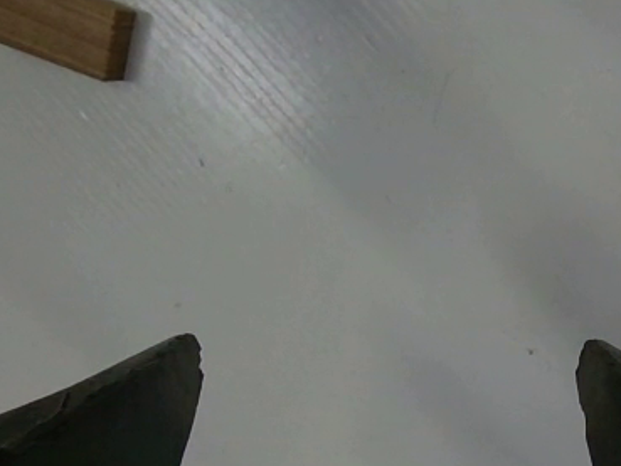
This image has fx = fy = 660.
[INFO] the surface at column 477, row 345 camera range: 27.8 cm
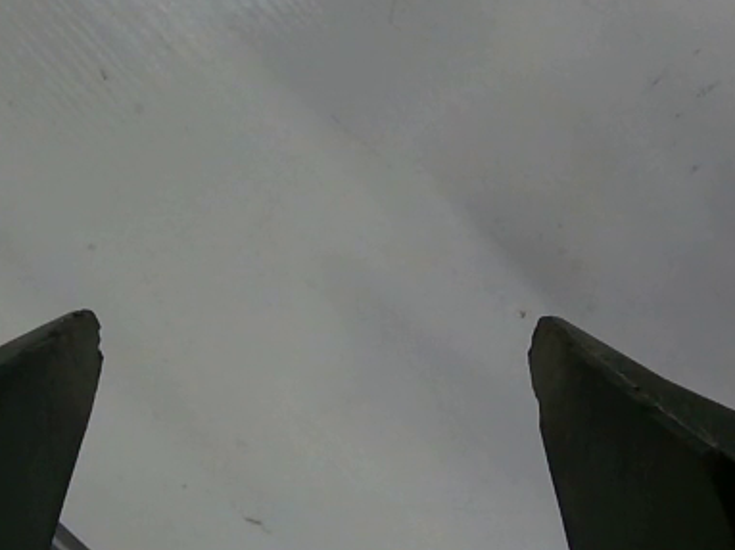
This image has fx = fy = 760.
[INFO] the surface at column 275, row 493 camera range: 32.0 cm
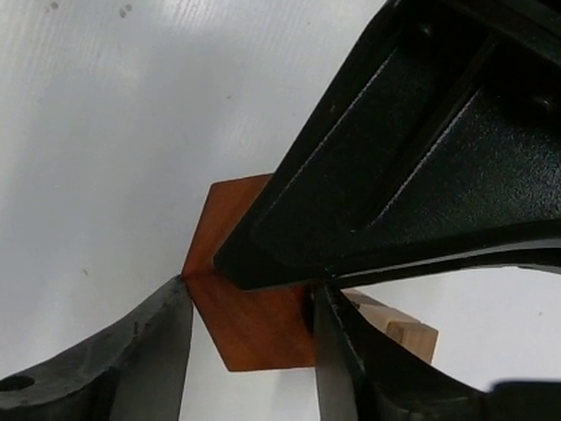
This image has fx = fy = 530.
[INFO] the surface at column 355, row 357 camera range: 8.8 cm
